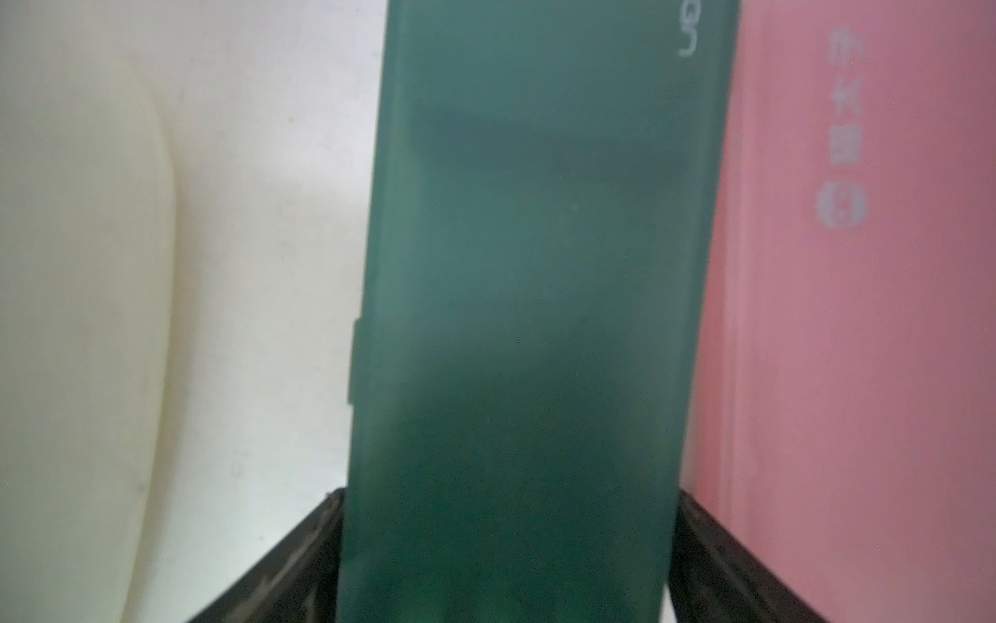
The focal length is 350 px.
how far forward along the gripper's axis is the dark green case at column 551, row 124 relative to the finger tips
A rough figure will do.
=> 24 millimetres
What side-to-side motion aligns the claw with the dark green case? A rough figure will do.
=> 7 millimetres right
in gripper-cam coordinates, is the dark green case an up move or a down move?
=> up
